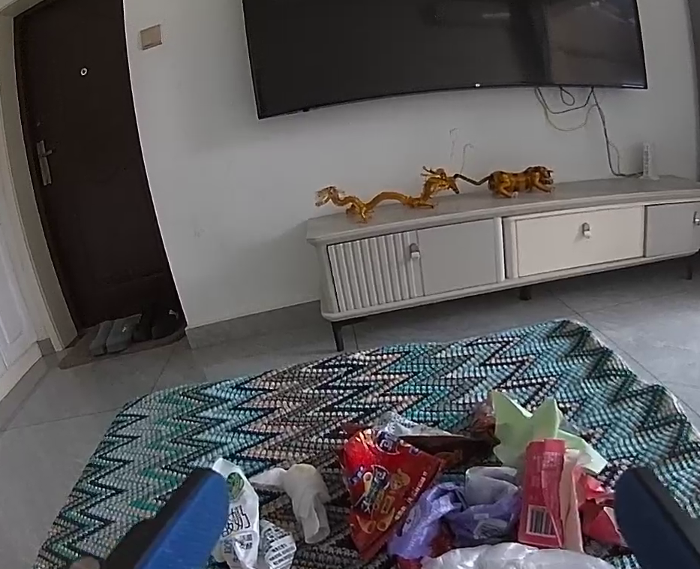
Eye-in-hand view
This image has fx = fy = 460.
From the camera's viewpoint, is point (298, 250) closer in than the white printed bag at pixel (251, 535)?
No.
which of the TV cabinet at pixel (518, 241) and point (103, 347) does the camera see from farther away
Point (103, 347).
Please report the distance between the lens and the pink wrapper at pixel (545, 493).
0.8 ft.
Quick one: how much further out is point (669, 312) than the red snack bag at pixel (379, 489)?
3.5 ft.
What's the z-distance of point (692, 364) from the camera?
3.5 ft.
How much greater is the camera distance to point (160, 314) than to point (184, 362)?
1.2 ft.
Quick check: how far is the TV cabinet at pixel (518, 241) from the white printed bag at pixel (251, 535)?
4.7 ft.
